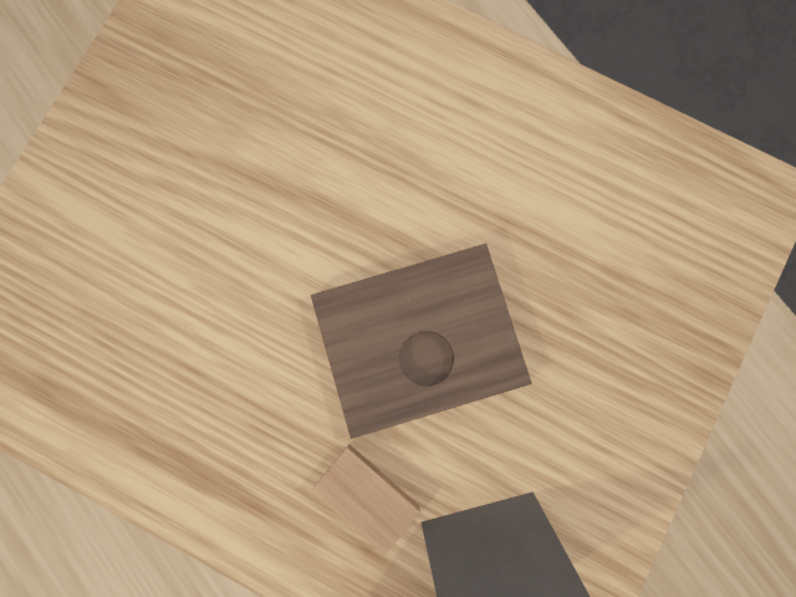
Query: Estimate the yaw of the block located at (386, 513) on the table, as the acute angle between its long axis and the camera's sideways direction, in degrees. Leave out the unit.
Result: 40
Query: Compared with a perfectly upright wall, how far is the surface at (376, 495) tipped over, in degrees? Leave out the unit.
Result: 90
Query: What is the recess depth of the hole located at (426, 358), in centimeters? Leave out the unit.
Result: 0.8
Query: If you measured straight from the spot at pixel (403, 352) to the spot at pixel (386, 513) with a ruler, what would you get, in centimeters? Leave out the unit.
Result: 8.8
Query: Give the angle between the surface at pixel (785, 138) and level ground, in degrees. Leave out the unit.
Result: 0
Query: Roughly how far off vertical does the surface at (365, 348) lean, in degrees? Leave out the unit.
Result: 90
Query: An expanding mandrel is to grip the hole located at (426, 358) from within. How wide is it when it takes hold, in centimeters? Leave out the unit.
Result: 3.1
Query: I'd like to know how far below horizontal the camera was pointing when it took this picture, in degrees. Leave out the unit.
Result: 83
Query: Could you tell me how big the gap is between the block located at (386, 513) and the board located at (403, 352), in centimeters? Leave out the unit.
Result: 0.5
